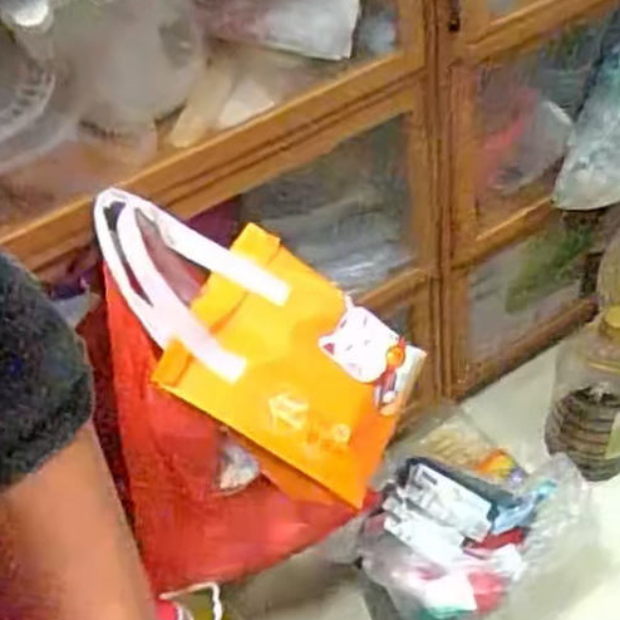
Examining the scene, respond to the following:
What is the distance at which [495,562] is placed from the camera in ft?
3.677

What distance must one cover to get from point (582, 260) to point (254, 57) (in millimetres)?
679

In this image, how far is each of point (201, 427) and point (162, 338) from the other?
0.374 ft

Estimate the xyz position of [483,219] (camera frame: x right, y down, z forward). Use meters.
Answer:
(0.262, -0.135, 1.377)

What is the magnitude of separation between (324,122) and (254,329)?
26.4 centimetres

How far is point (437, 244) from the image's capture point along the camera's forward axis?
1.295m

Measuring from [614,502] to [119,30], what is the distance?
3.595 feet

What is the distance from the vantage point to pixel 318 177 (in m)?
1.258

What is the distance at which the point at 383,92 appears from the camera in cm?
107.3

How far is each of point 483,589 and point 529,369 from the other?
2.009 ft

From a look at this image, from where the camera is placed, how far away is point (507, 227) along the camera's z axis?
134.6cm

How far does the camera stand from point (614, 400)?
1.370 m

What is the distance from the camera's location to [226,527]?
3.750ft

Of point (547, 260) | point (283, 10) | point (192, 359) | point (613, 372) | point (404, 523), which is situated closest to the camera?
point (192, 359)

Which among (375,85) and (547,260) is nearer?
(375,85)

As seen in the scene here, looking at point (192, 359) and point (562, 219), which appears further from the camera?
point (562, 219)

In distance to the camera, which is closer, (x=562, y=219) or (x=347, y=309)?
(x=347, y=309)

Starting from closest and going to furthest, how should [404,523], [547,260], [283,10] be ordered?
[283,10] < [404,523] < [547,260]

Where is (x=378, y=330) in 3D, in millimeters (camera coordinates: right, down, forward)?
(74, 23, 978)

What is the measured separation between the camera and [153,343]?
0.958m

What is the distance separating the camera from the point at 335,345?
956mm

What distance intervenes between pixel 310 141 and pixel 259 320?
0.797ft

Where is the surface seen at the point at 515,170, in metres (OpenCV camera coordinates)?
(0.307, -0.207, 1.367)
